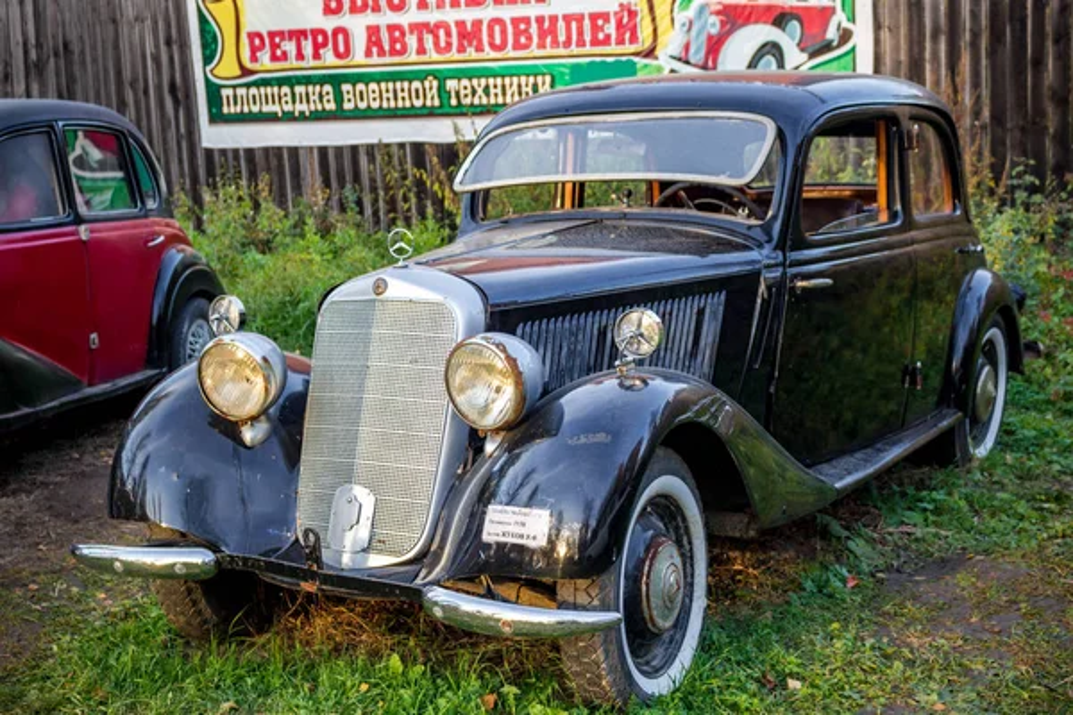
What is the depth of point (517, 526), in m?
3.04
